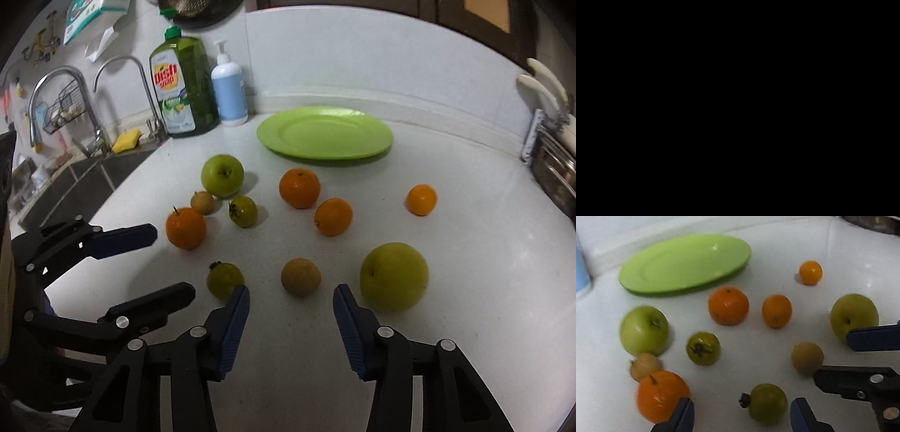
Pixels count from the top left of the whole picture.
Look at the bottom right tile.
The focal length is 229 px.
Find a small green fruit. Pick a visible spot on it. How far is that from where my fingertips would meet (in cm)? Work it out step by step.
Where the fingertips would meet: at (741, 403), depth ≈ 13.1 cm
Small green fruit: at (767, 403), depth ≈ 14.7 cm
Ahead = object depth - fingertip depth = 14.7 - 13.1 = 1.6 cm
Right of the fingertips ≈ 1.7 cm
Down from the fingertips ≈ 0.4 cm
Straight-line distance = √(ahead² + right² + down²) = √(1.6² + 1.7² + 0.4²) = 2.4 cm
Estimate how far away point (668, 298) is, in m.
0.290
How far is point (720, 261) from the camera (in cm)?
34.6
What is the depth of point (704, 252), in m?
0.383
